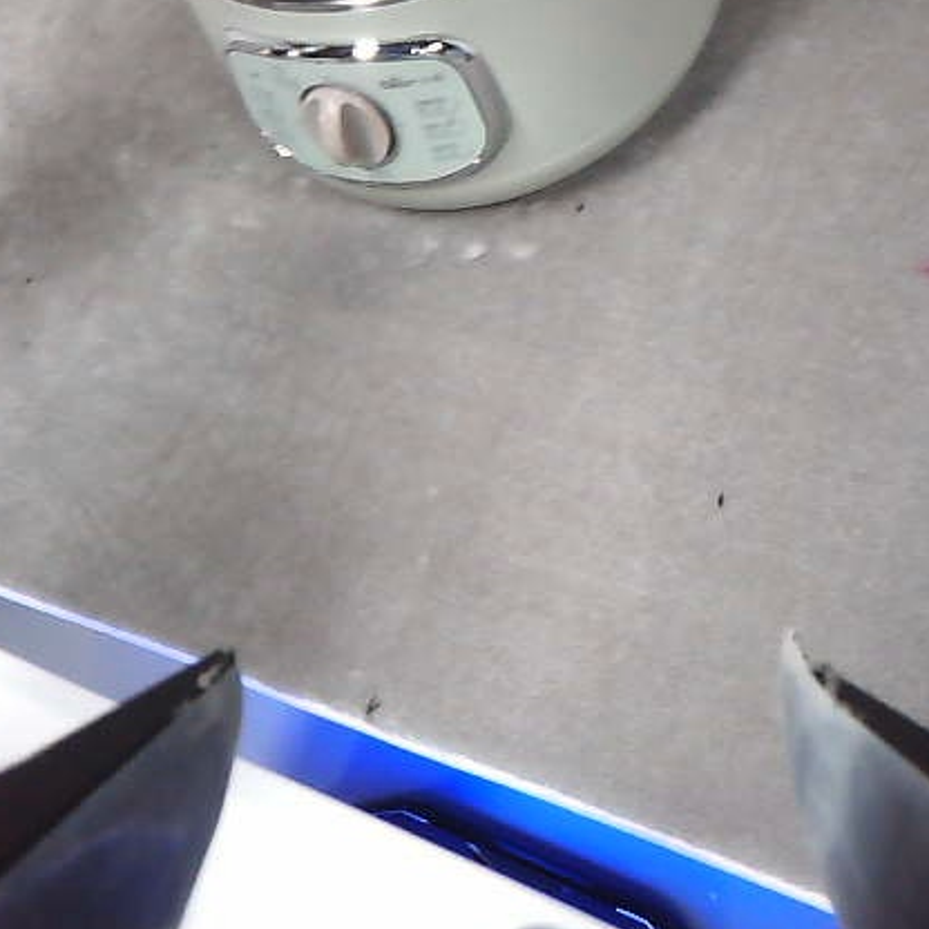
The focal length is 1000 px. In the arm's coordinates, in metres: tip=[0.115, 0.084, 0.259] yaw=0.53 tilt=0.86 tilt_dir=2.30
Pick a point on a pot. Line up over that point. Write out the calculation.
Pot: at (532, 63)
Going straight down, the gripper lands at: (677, 867)
Gap right in the image ≈ -0.033 m
Gap up in the image ≈ 0.290 m
Image right, in the arm's axes = (cos(yaw), sin(yaw)) = (cos(0.53), sin(0.53)) = (0.863, 0.506)
Image up, in the arm's axes = (-sin(yaw), cos(yaw)) = (-0.506, 0.863)
Move = gap right × image right + gap up × image up = -0.033 × (0.863, 0.506) + 0.290 × (-0.506, 0.863) = (-0.175, 0.234) m
Goal = tip + move = (0.115, 0.084) + (-0.175, 0.234) = (-0.060, 0.318) m
Length of the move = √((-0.175)² + 0.234²) = 0.292 m
Lined up before the move (within 0.02 m)? 0.292 ≥ 0.02, so no
